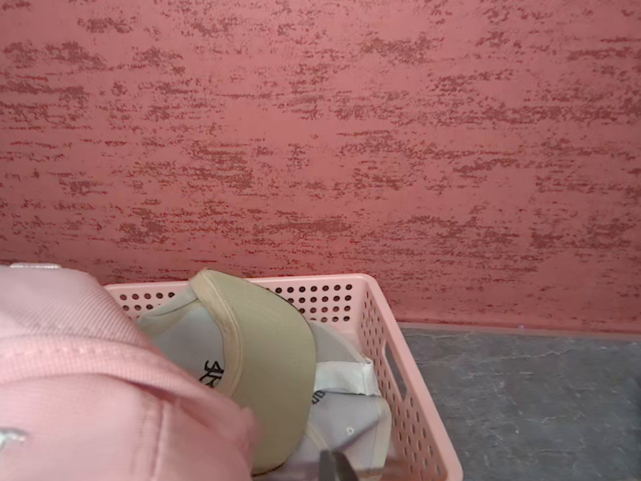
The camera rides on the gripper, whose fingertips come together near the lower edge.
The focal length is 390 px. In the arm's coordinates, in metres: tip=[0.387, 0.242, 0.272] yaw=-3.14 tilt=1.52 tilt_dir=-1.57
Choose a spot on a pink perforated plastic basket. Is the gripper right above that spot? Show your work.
Pink perforated plastic basket: at (417, 396)
Where the gripper would land: below the picture
Gap right in the picture: about 0.112 m
Gap up in the picture: about 0.182 m
Picture right, in the arm's axes = (cos(yaw), sin(yaw)) = (cos(-3.14), sin(-3.14)) = (-1.000, -0.002)
Picture up, in the arm's axes = (-sin(yaw), cos(yaw)) = (0.002, -1.000)
Move = gap right * picture right + gap up * picture up = 0.112 * (-1.000, -0.002) + 0.182 * (0.002, -1.000) = (-0.112, -0.182) m
New position = tip + move = (0.387, 0.242) + (-0.112, -0.182) = (0.275, 0.060) m
Distance to move = sqrt((-0.112)^2 + (-0.182)^2) = 0.214 m
Lined up (within 0.02 m)? 0.214 >= 0.02, so no
